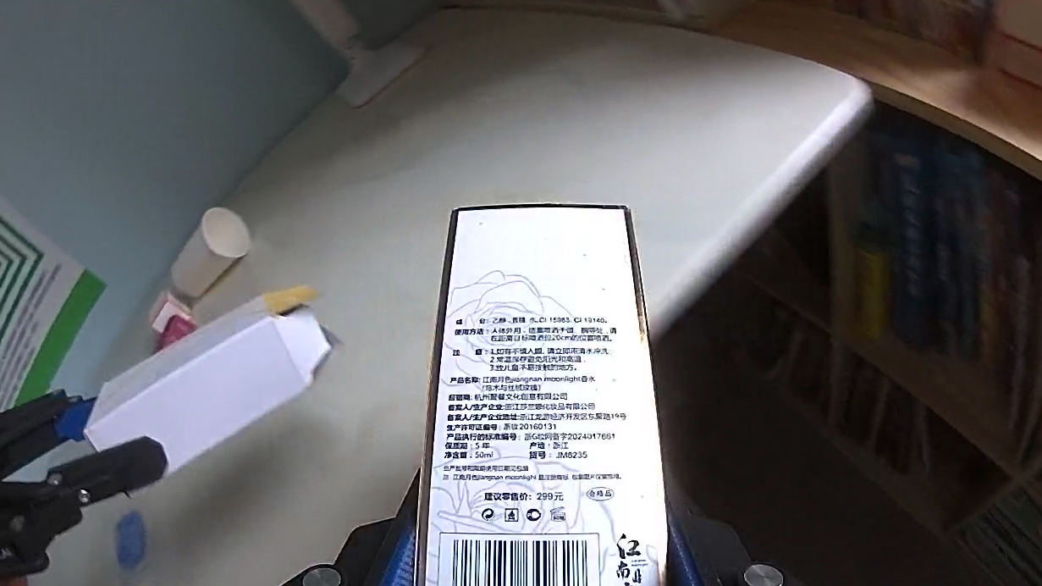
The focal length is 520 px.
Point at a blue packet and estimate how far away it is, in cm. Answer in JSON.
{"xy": [131, 538], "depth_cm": 33.1}
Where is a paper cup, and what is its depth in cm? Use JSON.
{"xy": [209, 253], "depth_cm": 45.1}
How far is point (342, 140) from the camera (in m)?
0.525
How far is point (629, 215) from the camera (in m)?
0.128
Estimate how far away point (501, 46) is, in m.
0.463
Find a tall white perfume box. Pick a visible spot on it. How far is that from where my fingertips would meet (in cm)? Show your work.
Where the fingertips would meet: pixel (546, 495), depth ≈ 12.9 cm
Tall white perfume box: pixel (543, 428), depth ≈ 10.0 cm
Ahead = object depth - fingertip depth = 10.0 - 12.9 = -2.9 cm
Right of the fingertips ≈ -0.1 cm
Down from the fingertips ≈ -2.2 cm
Distance = √(ahead² + right² + down²) = √((-2.9)² + (-0.1)² + (-2.2)²) = 3.6 cm
